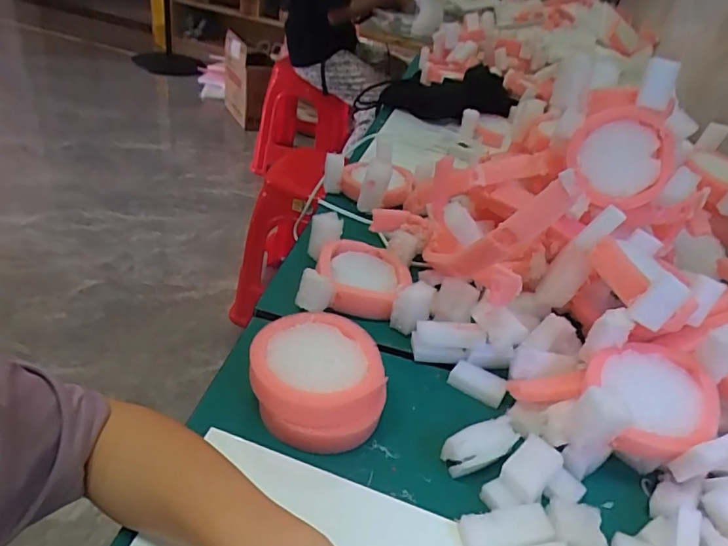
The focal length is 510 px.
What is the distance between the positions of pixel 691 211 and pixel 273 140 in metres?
1.984

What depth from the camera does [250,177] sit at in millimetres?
2454

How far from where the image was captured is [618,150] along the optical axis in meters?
0.518

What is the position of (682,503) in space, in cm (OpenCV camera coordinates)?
(23.3, 16.9, 37.3)

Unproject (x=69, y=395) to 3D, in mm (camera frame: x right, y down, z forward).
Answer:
(-186, 77, 322)

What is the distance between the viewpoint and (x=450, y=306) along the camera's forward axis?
0.518 meters

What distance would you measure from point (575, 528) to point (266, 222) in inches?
46.11

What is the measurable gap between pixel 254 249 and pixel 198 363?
0.358 metres

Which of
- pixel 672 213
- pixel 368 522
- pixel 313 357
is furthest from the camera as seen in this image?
pixel 672 213

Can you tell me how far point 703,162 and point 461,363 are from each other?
1.482 feet

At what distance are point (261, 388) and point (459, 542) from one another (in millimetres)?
173

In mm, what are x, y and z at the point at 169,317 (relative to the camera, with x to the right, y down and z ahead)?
(-591, 136, 1547)

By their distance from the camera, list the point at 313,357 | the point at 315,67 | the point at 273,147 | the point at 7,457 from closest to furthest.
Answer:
1. the point at 7,457
2. the point at 313,357
3. the point at 315,67
4. the point at 273,147

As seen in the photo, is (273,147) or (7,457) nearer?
(7,457)

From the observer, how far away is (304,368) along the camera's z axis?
390 mm

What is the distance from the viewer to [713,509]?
36.9cm

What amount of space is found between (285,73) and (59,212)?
997 mm

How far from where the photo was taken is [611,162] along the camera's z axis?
1.719ft

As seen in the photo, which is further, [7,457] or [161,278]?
[161,278]

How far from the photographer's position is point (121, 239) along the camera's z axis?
5.604 feet

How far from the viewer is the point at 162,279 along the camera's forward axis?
5.333ft

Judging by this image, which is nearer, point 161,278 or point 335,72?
point 161,278

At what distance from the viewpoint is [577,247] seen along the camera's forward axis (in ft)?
1.573
